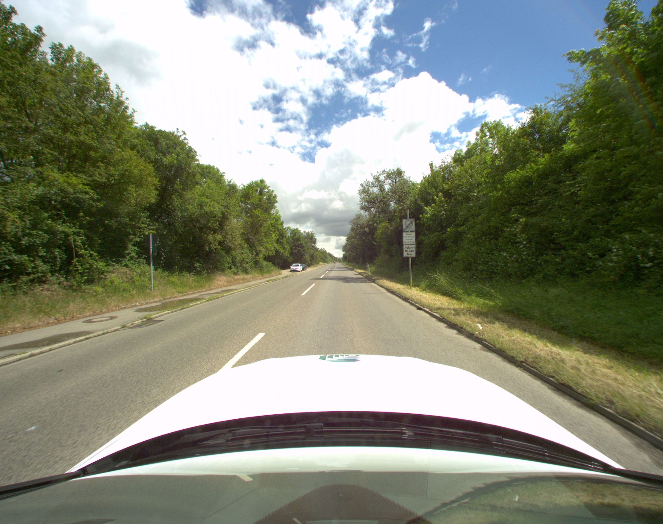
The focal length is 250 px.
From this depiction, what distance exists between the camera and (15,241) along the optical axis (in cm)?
856

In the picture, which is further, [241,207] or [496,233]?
[241,207]

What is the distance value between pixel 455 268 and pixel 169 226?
16873 millimetres

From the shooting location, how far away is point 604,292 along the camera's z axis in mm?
5955

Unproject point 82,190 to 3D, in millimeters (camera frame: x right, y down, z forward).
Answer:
(-9057, -2448, 8867)

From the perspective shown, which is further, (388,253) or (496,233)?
(388,253)

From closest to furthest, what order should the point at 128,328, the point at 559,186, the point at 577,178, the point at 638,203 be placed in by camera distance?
the point at 638,203 < the point at 128,328 < the point at 577,178 < the point at 559,186

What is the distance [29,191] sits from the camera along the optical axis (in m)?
7.88

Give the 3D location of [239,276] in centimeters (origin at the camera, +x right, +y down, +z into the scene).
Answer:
(-847, 134, 2162)

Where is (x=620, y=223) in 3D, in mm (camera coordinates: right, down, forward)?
(7277, -928, 6343)

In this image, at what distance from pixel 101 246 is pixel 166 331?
8.86 metres

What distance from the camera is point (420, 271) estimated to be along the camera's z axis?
18.8 metres

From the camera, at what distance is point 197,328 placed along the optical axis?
20.2 feet

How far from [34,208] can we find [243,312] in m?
8.16

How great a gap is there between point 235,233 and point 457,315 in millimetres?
17653

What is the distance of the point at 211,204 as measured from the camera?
1761 cm

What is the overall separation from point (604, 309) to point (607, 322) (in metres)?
0.49

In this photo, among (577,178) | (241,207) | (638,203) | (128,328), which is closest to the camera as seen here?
(638,203)

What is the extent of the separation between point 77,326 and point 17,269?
11.2 ft

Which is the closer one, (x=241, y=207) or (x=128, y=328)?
(x=128, y=328)

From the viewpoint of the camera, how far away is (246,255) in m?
23.7

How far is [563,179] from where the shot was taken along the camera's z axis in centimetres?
811

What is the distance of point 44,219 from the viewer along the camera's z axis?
852 cm
